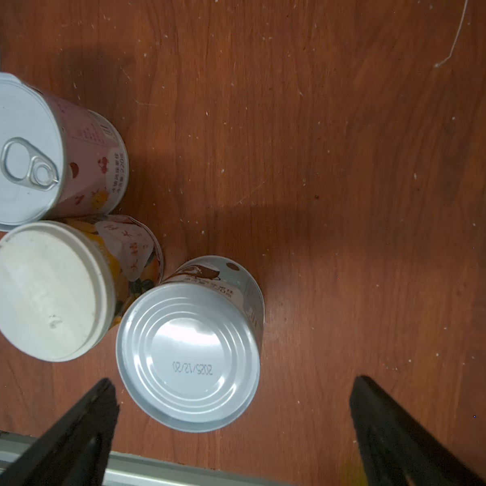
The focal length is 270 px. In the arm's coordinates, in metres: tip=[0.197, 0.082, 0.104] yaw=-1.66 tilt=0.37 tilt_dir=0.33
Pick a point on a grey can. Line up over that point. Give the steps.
Grey can: pixel (192, 349)
Where the gripper would land: (241, 339)
Error right in the picture ≈ -0.024 m
Error up in the picture ≈ -0.008 m
Picture right, in the arm's axes = (cos(yaw), sin(yaw)) = (cos(-1.66), sin(-1.66)) = (-0.089, -0.996)
Picture up, in the arm's axes = (-sin(yaw), cos(yaw)) = (0.996, -0.089)
Move = error right * picture right + error up * picture up = -0.024 * (-0.089, -0.996) + (-0.008) * (0.996, -0.089) = (-0.006, 0.025) m
Target = tip + move = (0.197, 0.082) + (-0.006, 0.025) = (0.191, 0.107) m
Distance to move = sqrt((-0.006)^2 + 0.025^2) = 0.026 m
Already lined up (within 0.02 m)? 0.026 >= 0.02, so no
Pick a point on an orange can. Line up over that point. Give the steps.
Orange can: pixel (50, 290)
Where the gripper would land: (241, 339)
Error right in the picture ≈ -0.089 m
Error up in the picture ≈ 0.022 m
Picture right, in the arm's axes = (cos(yaw), sin(yaw)) = (cos(-1.66), sin(-1.66)) = (-0.089, -0.996)
Picture up, in the arm's axes = (-sin(yaw), cos(yaw)) = (0.996, -0.089)
Move = error right * picture right + error up * picture up = -0.089 * (-0.089, -0.996) + 0.022 * (0.996, -0.089) = (0.030, 0.087) m
Target = tip + move = (0.197, 0.082) + (0.030, 0.087) = (0.227, 0.169) m
Distance to move = sqrt(0.030^2 + 0.087^2) = 0.092 m
Already lined up (within 0.02 m)? 0.092 >= 0.02, so no
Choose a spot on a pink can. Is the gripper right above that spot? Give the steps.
Pink can: pixel (3, 151)
Where the gripper would land: (241, 339)
Error right in the picture ≈ -0.122 m
Error up in the picture ≈ 0.084 m
Picture right, in the arm's axes = (cos(yaw), sin(yaw)) = (cos(-1.66), sin(-1.66)) = (-0.089, -0.996)
Picture up, in the arm's axes = (-sin(yaw), cos(yaw)) = (0.996, -0.089)
Move = error right * picture right + error up * picture up = -0.122 * (-0.089, -0.996) + 0.084 * (0.996, -0.089) = (0.095, 0.114) m
Target = tip + move = (0.197, 0.082) + (0.095, 0.114) = (0.292, 0.196) m
Distance to move = sqrt(0.095^2 + 0.114^2) = 0.148 m
Lined up (within 0.02 m)? 0.148 >= 0.02, so no
